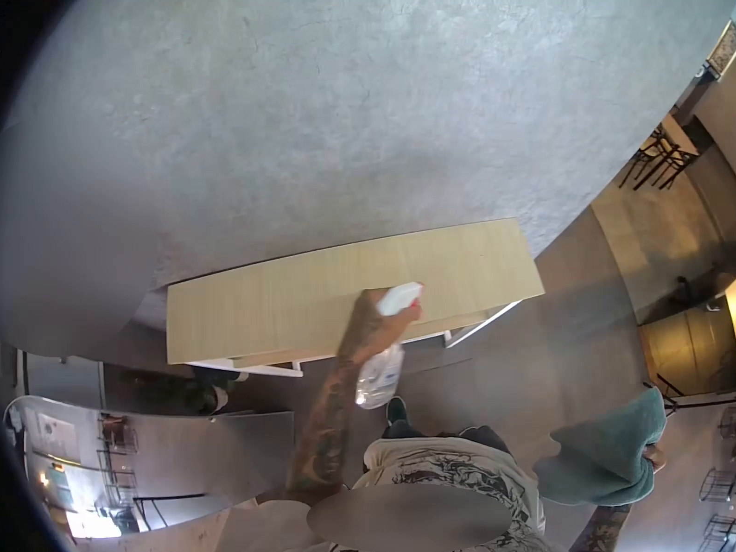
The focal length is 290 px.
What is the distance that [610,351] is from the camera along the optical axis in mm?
1271

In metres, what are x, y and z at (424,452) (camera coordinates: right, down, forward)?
(0.087, 0.309, 0.420)

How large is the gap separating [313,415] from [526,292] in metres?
0.481

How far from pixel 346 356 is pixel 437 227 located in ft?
1.162

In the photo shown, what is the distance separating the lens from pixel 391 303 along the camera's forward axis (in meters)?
0.391

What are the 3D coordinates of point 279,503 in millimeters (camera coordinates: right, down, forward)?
(-137, 304, 281)

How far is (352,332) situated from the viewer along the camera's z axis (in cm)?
37.7

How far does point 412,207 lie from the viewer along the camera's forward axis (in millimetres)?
515

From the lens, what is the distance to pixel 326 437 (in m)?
0.348

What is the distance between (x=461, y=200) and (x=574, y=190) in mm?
286

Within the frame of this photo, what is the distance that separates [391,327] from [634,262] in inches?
87.19

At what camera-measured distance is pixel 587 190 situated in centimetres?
49.9

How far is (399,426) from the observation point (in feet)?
2.697

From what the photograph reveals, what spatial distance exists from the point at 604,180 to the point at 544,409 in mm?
1612

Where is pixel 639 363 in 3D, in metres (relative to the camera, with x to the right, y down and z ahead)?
(1.808, 0.615, 1.192)

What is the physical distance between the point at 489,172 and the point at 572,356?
1546 mm

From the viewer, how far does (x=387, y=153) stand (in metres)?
0.378

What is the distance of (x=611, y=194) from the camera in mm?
1765
